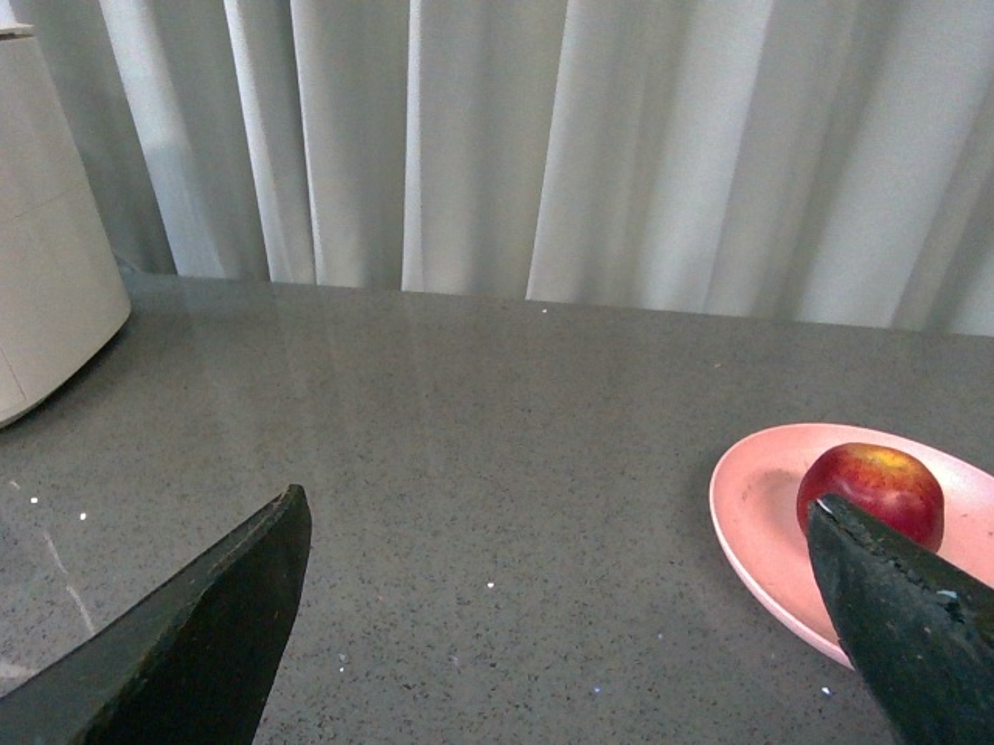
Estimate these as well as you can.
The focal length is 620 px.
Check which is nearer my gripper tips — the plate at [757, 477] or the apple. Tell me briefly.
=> The closer one is the apple.
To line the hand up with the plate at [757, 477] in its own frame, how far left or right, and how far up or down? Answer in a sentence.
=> Move the gripper 18.7 cm to the right and 22.3 cm down.
